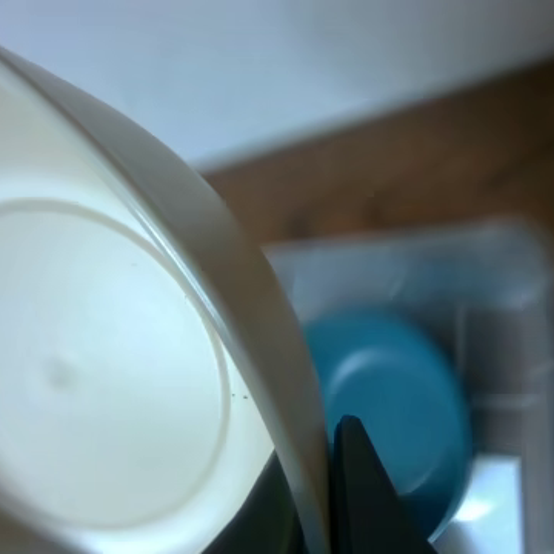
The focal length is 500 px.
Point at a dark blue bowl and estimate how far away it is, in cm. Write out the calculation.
Location: (388, 379)
Edges: (313, 323), (467, 477)
Span in the image = sqrt((467 - 313)^2 + (477 - 323)^2) = 218 px
Real span: about 15.2 cm
Depth = focal length * real span / span in the image = 500 * 15.2 / 218 = 34.9 cm
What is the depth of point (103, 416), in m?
0.139
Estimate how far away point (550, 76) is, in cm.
39.0
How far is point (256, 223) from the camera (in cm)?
53.3
